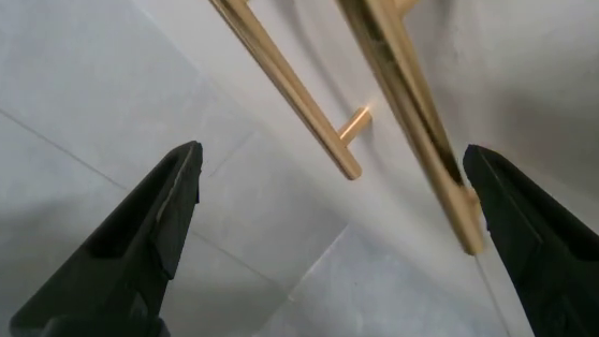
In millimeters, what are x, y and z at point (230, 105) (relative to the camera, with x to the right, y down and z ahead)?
(-112, -102, 575)

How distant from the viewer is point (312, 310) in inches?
32.40

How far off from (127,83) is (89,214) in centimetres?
20.5

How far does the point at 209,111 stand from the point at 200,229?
0.221m

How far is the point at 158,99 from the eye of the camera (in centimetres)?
51.7

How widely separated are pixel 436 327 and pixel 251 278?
380mm

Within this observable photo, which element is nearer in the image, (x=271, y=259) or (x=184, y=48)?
(x=184, y=48)

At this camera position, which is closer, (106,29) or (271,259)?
(106,29)

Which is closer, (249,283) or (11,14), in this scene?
(11,14)

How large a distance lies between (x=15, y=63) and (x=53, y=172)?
0.144 metres

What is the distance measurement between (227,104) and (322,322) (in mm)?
528

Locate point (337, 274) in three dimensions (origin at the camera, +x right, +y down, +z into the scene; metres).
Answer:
(0.090, 0.249, 0.837)

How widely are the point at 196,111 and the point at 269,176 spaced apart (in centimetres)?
19.6

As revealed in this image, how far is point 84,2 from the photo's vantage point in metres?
0.414

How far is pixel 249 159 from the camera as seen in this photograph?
64.2 cm

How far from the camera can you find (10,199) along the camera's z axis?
1.545 feet

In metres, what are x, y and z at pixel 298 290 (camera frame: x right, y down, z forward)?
(-0.001, 0.294, 0.861)

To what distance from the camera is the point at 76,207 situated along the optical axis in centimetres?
51.8

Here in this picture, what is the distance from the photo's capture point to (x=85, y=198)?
1.698 feet

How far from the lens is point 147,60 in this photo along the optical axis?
0.482m

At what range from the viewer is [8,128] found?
435 mm
